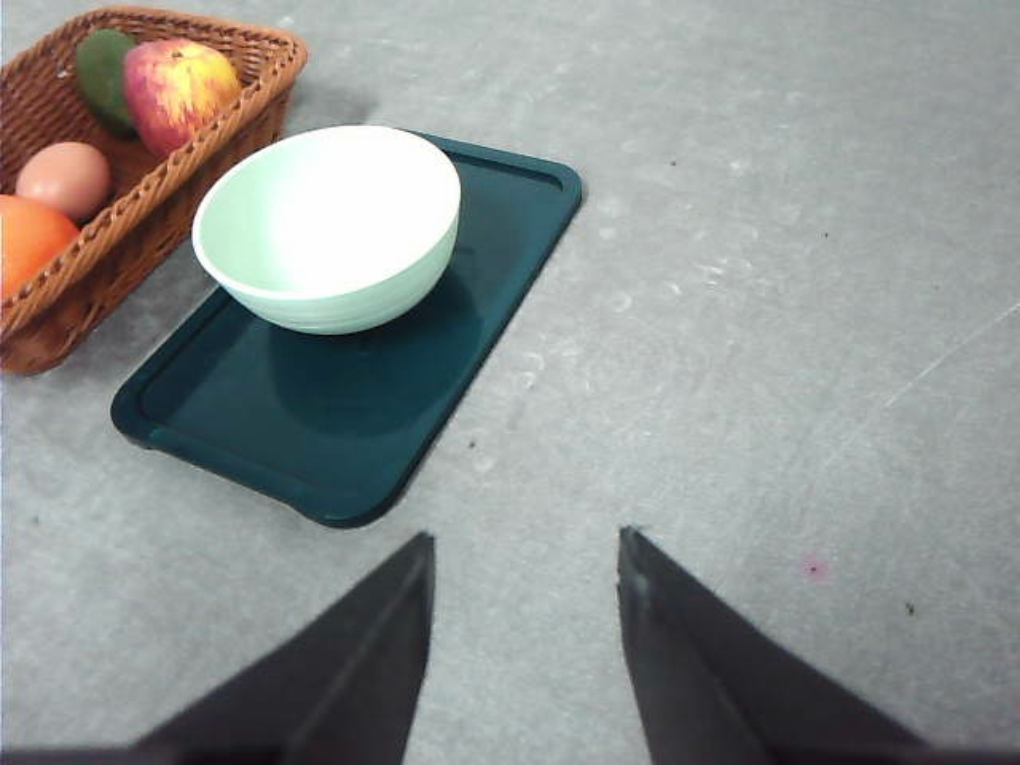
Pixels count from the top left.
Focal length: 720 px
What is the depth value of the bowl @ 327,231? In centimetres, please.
Around 41.6 cm

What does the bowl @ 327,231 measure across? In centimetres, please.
Around 13.3 cm

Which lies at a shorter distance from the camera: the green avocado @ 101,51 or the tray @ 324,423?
The tray

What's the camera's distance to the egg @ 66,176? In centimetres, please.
Around 42.9 cm

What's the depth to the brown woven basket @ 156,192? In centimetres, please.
Around 39.0 cm

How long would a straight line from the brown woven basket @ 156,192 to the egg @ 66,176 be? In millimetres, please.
Around 86 mm

